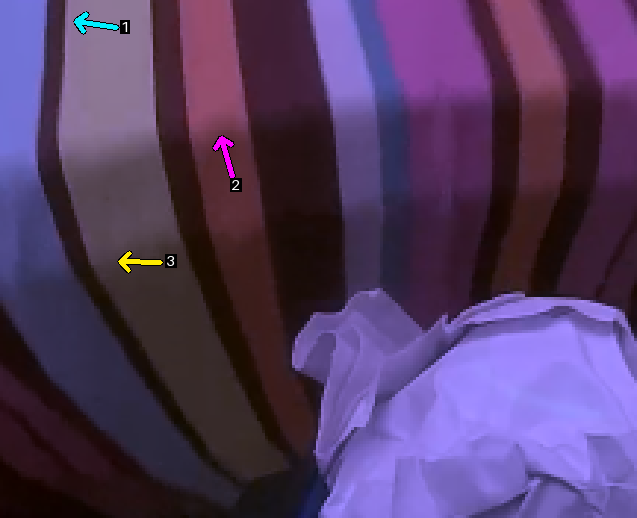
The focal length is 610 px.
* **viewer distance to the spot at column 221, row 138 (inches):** 6.5
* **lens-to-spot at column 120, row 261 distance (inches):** 7.1
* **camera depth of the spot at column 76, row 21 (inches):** 6.9
